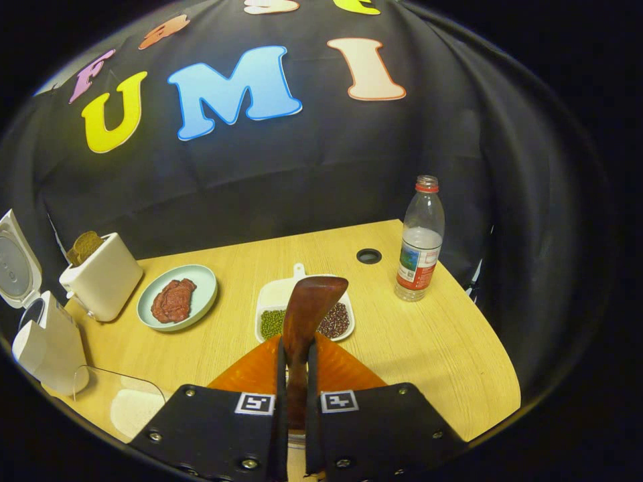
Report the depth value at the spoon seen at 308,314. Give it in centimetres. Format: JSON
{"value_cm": 10.2}
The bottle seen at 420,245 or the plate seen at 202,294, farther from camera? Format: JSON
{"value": "plate"}
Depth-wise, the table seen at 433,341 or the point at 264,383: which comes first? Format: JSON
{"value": "point at 264,383"}
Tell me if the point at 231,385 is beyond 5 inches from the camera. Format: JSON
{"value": false}
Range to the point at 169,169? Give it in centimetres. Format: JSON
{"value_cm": 47.1}
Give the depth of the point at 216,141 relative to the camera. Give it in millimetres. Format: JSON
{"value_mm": 456}
